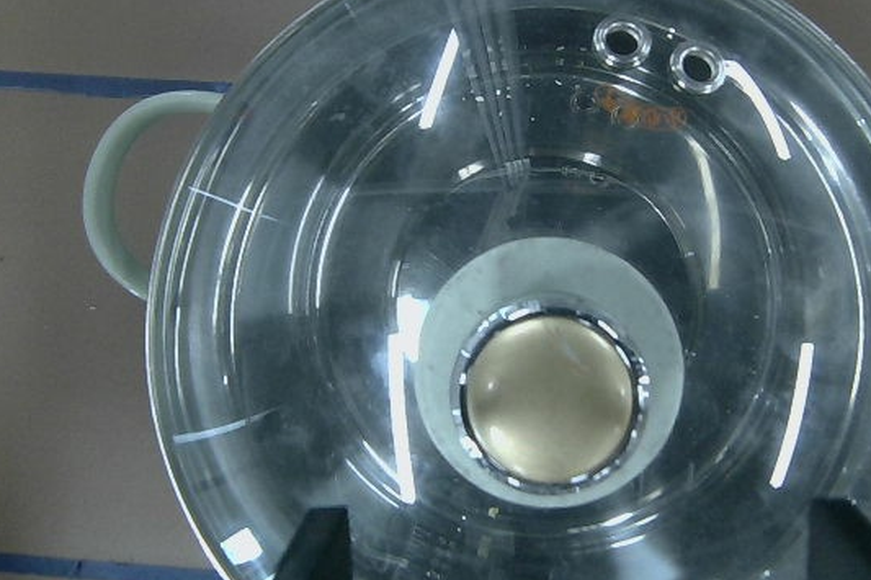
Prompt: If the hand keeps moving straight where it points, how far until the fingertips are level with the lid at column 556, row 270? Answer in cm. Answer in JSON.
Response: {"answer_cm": 3.3}

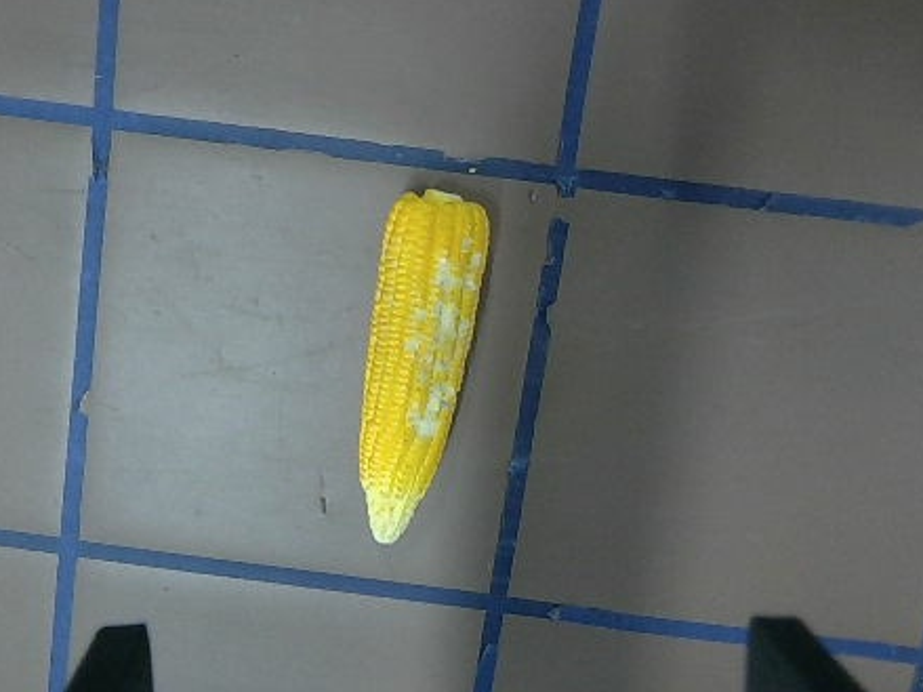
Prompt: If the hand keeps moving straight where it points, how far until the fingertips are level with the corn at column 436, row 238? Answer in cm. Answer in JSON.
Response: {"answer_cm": 30.9}

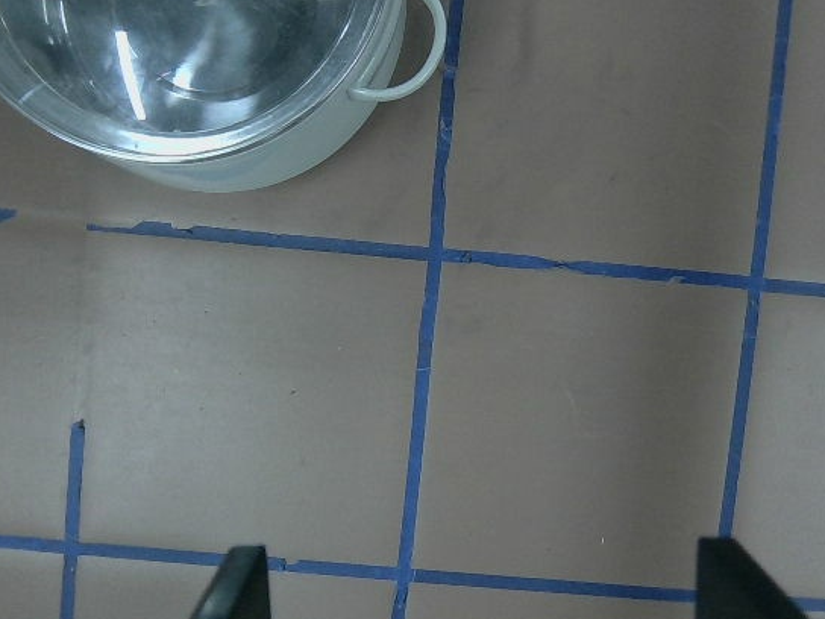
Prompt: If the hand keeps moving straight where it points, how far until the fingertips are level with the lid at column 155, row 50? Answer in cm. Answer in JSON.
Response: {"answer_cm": 29.2}

